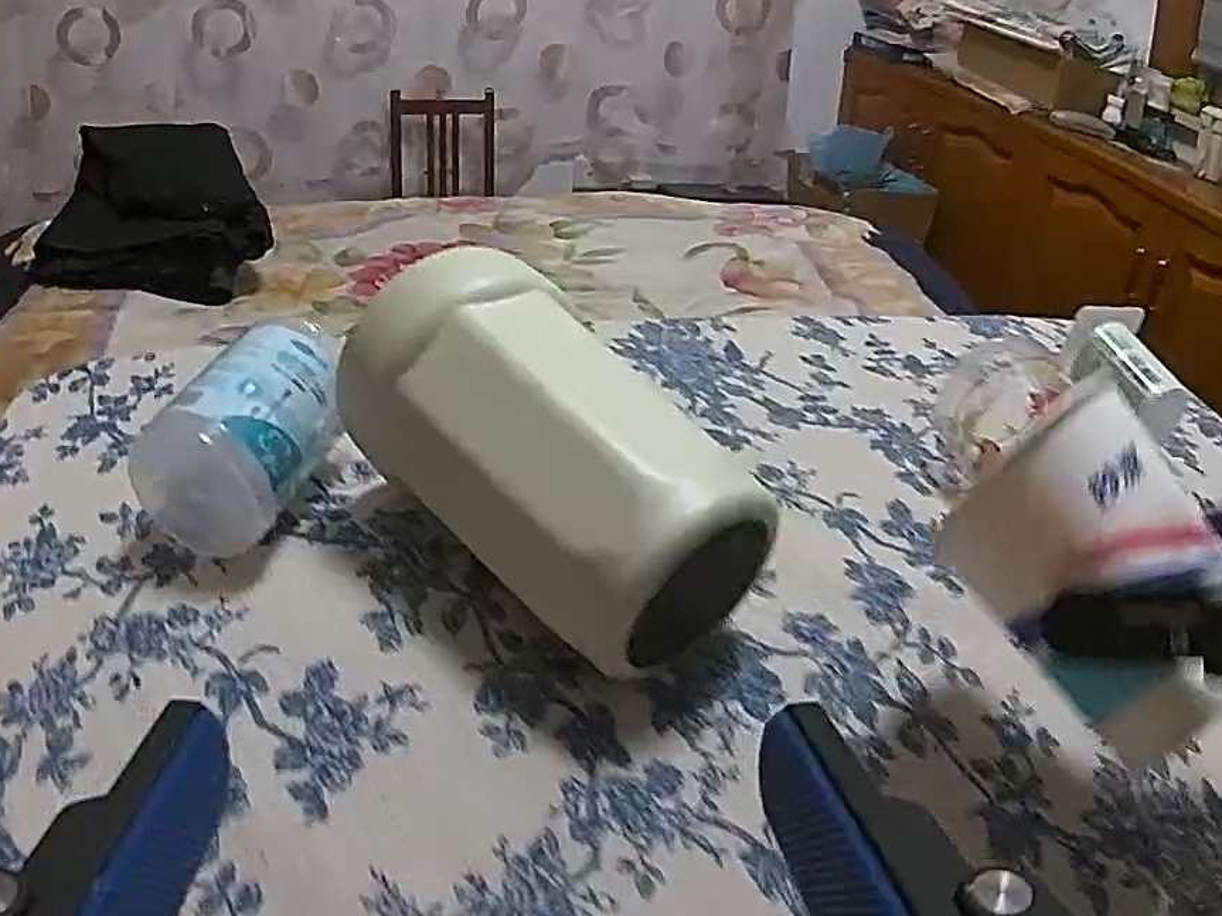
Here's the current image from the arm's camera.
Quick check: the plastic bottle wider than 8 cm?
no
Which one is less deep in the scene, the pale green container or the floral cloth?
the floral cloth
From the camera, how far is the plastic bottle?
27.1 cm
